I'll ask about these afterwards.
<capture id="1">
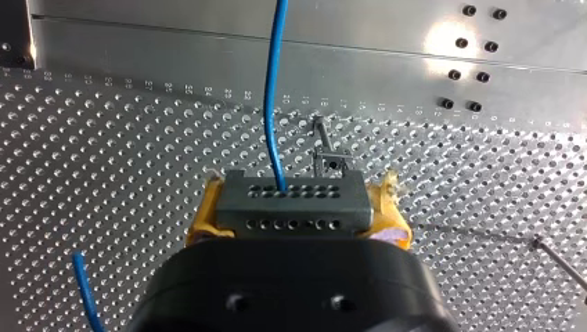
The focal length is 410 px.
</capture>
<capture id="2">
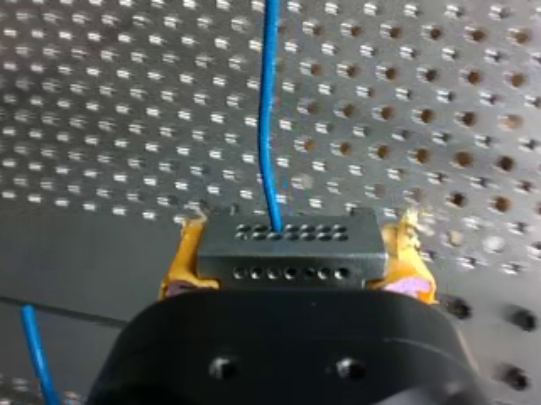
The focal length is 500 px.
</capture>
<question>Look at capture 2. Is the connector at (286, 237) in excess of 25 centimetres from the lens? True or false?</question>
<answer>false</answer>
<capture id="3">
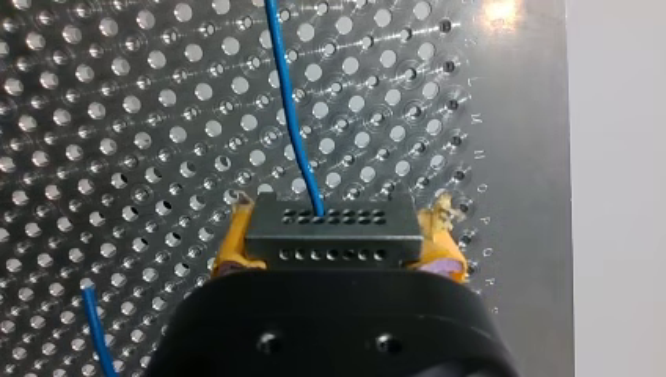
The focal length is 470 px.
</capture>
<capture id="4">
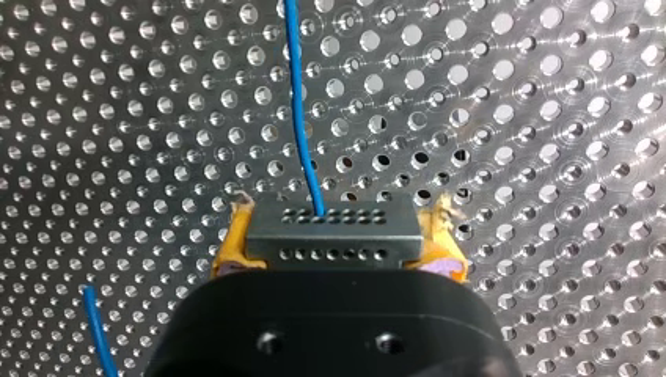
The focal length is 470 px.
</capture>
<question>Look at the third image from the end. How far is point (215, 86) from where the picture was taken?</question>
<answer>That's 28.5 centimetres.</answer>
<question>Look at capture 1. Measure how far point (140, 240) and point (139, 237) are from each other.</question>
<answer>Around 0.4 centimetres.</answer>
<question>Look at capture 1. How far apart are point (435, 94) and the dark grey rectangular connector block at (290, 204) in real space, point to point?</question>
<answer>The distance is about 35.8 centimetres.</answer>
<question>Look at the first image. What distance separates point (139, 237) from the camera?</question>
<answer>I'd estimate 48.8 centimetres.</answer>
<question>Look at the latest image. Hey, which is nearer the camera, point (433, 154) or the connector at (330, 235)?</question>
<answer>I'd say the connector at (330, 235).</answer>
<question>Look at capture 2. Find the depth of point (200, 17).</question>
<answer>Its depth is about 28.4 centimetres.</answer>
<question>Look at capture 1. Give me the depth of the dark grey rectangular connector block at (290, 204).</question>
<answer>Roughly 11.7 centimetres from the viewpoint.</answer>
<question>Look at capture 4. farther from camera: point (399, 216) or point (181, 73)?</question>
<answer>It's point (181, 73).</answer>
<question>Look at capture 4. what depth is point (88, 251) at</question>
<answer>Roughly 32.3 centimetres from the viewpoint.</answer>
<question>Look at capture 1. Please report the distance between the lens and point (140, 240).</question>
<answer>Close to 48.9 centimetres.</answer>
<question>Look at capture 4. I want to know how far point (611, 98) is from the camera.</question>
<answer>Estimated at 20.8 centimetres.</answer>
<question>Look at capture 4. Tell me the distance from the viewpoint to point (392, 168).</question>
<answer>Roughly 24.6 centimetres.</answer>
